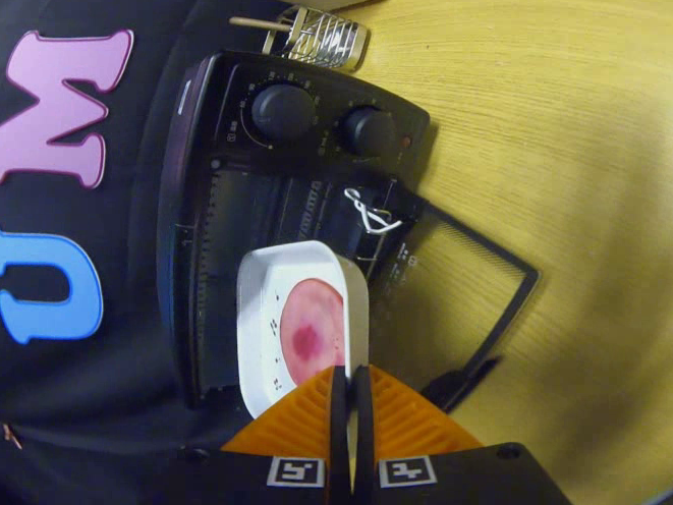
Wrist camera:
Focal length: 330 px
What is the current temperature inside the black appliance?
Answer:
The photo cannot show this.
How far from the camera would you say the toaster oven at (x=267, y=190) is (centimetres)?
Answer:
22 centimetres
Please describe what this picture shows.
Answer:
A gripper with orange fingers holds a white tray containing a flat pink item over a black toaster oven with its door open, with a wire rack nearby and large pink and blue letters to one side.
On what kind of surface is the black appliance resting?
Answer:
It is resting on a light yellowish surface with a wood-grain appearance.
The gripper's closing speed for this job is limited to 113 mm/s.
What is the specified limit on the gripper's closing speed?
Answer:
113 mm/s.
